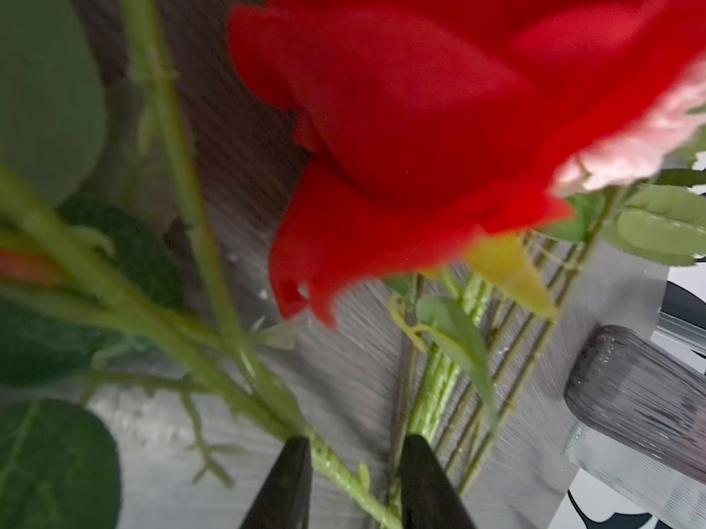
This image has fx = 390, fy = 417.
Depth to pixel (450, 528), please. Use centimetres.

Roughly 6.8 cm.

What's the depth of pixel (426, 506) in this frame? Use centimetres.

Roughly 7.3 cm.

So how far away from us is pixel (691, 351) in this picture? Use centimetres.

Roughly 79.1 cm.

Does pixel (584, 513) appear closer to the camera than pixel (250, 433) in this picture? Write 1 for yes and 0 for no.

0

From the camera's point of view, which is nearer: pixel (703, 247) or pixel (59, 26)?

Pixel (59, 26).

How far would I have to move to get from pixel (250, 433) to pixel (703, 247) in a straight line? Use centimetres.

Roughly 21.4 cm.

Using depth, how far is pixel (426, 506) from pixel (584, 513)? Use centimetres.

Roughly 91.6 cm.

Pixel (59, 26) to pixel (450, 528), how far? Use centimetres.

Roughly 9.6 cm.

